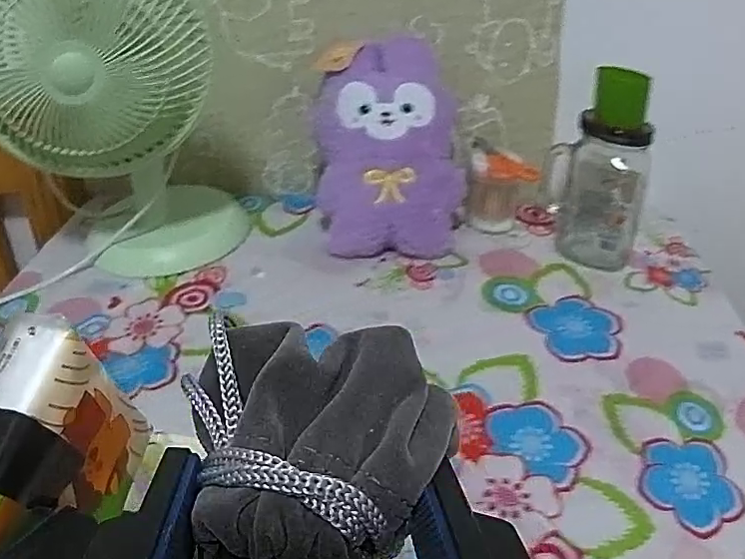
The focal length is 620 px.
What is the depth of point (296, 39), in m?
0.61
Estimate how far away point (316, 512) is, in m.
0.10
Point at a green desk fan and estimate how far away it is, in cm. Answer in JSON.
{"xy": [84, 43], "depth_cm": 40.8}
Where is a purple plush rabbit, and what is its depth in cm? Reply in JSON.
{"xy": [383, 115], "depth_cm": 54.8}
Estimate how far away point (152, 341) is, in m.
0.49
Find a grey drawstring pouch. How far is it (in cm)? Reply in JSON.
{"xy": [322, 462], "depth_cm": 10.5}
